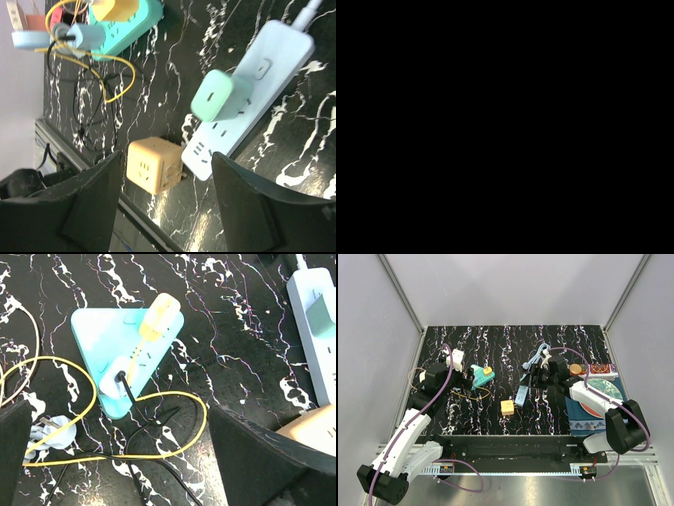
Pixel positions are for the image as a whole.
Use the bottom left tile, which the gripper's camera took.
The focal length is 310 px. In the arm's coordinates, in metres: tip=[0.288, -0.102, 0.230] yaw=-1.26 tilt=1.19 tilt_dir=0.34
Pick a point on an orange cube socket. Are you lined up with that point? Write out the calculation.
Orange cube socket: pixel (331, 434)
Spot straight below the gripper: (135, 445)
Offset right in the picture ≈ 0.191 m
Offset up in the picture ≈ 0.007 m
Picture right, in the arm's axes = (cos(yaw), sin(yaw)) = (cos(-1.26), sin(-1.26)) = (0.306, -0.952)
Picture up, in the arm's axes = (-sin(yaw), cos(yaw)) = (0.952, 0.306)
Move = offset right × picture right + offset up × picture up = 0.191 × (0.306, -0.952) + 0.007 × (0.952, 0.306) = (0.065, -0.180) m
New position = tip + move = (0.288, -0.102) + (0.065, -0.180) = (0.353, -0.282) m
Length of the move = √(0.065² + (-0.180)²) = 0.191 m
Lined up (within 0.02 m)? 0.191 ≥ 0.02, so no
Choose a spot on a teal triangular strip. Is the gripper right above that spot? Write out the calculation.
Teal triangular strip: pixel (109, 344)
Spot straight below the gripper: (135, 445)
Offset right in the picture ≈ -0.029 m
Offset up in the picture ≈ 0.109 m
Picture right, in the arm's axes = (cos(yaw), sin(yaw)) = (cos(-1.26), sin(-1.26)) = (0.306, -0.952)
Picture up, in the arm's axes = (-sin(yaw), cos(yaw)) = (0.952, 0.306)
Move = offset right × picture right + offset up × picture up = -0.029 × (0.306, -0.952) + 0.109 × (0.952, 0.306) = (0.095, 0.061) m
New position = tip + move = (0.288, -0.102) + (0.095, 0.061) = (0.383, -0.041) m
Length of the move = √(0.095² + 0.061²) = 0.113 m
Lined up (within 0.02 m)? 0.113 ≥ 0.02, so no
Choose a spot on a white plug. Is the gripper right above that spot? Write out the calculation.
White plug: pixel (116, 376)
Spot straight below the gripper: (135, 445)
Offset right in the picture ≈ -0.016 m
Offset up in the picture ≈ 0.059 m
Picture right, in the arm's axes = (cos(yaw), sin(yaw)) = (cos(-1.26), sin(-1.26)) = (0.306, -0.952)
Picture up, in the arm's axes = (-sin(yaw), cos(yaw)) = (0.952, 0.306)
Move = offset right × picture right + offset up × picture up = -0.016 × (0.306, -0.952) + 0.059 × (0.952, 0.306) = (0.051, 0.033) m
New position = tip + move = (0.288, -0.102) + (0.051, 0.033) = (0.339, -0.069) m
Length of the move = √(0.051² + 0.033²) = 0.061 m
Lined up (within 0.02 m)? 0.061 ≥ 0.02, so no
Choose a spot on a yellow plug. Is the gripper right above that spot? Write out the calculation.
Yellow plug: pixel (158, 315)
Spot straight below the gripper: (135, 445)
Offset right in the picture ≈ 0.026 m
Offset up in the picture ≈ 0.125 m
Picture right, in the arm's axes = (cos(yaw), sin(yaw)) = (cos(-1.26), sin(-1.26)) = (0.306, -0.952)
Picture up, in the arm's axes = (-sin(yaw), cos(yaw)) = (0.952, 0.306)
Move = offset right × picture right + offset up × picture up = 0.026 × (0.306, -0.952) + 0.125 × (0.952, 0.306) = (0.127, 0.013) m
New position = tip + move = (0.288, -0.102) + (0.127, 0.013) = (0.415, -0.089) m
Length of the move = √(0.127² + 0.013²) = 0.128 m
Lined up (within 0.02 m)? 0.128 ≥ 0.02, so no
